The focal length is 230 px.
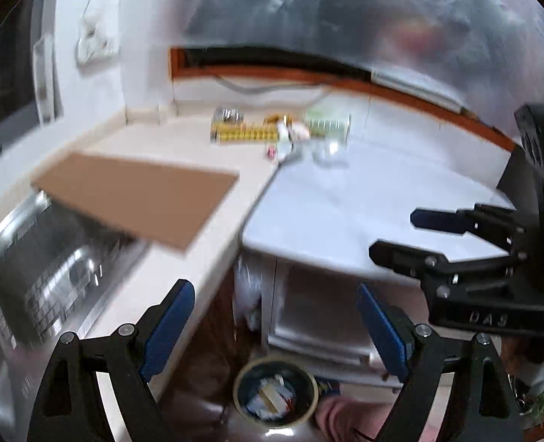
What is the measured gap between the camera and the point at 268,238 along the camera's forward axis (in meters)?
0.27

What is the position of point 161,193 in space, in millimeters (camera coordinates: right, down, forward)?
(-158, -38, 308)

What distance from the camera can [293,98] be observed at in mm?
517

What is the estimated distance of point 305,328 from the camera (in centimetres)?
44.4

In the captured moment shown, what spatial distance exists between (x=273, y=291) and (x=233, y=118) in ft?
1.26

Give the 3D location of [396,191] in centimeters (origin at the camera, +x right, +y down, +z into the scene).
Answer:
(21.2, -4.9, 36.0)

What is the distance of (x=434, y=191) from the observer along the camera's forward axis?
376mm

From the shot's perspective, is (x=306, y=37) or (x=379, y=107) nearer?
(x=306, y=37)

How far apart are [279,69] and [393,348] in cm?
58.0

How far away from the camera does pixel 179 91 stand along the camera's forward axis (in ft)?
1.92

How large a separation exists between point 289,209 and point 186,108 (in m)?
0.53

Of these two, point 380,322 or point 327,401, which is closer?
point 380,322

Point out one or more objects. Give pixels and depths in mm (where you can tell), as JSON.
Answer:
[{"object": "round trash bin", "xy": [275, 393], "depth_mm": 631}, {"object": "brown cardboard sheet", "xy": [139, 198], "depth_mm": 299}, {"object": "steel sink", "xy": [48, 266]}, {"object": "beige counter", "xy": [192, 273], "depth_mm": 219}]

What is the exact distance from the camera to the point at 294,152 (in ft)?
1.44

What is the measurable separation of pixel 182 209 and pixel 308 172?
0.21 metres

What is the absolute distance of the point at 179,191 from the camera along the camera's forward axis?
313mm

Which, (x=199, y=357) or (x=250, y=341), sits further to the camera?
(x=250, y=341)

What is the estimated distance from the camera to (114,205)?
28.4 centimetres
